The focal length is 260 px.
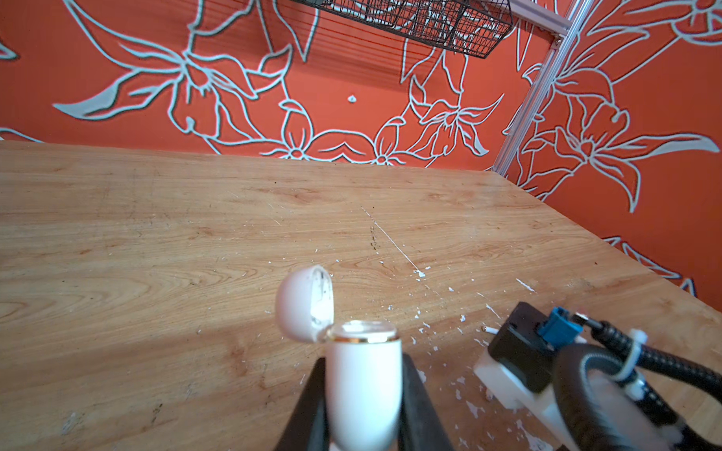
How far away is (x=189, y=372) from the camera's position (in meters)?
0.218

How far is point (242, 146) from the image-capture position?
573 mm

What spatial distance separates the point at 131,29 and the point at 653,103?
3.422ft

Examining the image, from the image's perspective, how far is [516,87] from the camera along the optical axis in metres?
0.768

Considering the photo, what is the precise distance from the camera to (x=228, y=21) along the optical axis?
0.452m

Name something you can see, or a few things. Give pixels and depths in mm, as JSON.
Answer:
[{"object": "open white plastic charging case", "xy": [363, 400], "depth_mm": 69}]

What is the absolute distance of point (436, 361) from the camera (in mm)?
277

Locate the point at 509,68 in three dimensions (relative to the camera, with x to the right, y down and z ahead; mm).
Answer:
(413, -410, 725)

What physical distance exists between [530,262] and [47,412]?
0.593m

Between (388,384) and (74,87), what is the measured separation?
644 millimetres

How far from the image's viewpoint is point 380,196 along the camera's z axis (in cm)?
54.7

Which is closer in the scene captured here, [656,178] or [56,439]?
[56,439]

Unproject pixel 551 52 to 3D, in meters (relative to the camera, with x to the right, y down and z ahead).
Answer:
(0.543, -0.461, 0.740)

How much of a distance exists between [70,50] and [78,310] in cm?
41.5

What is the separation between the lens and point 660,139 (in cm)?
58.3

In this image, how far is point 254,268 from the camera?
0.320 metres

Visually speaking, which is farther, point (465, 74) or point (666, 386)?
point (465, 74)

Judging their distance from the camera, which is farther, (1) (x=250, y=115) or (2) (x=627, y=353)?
(1) (x=250, y=115)
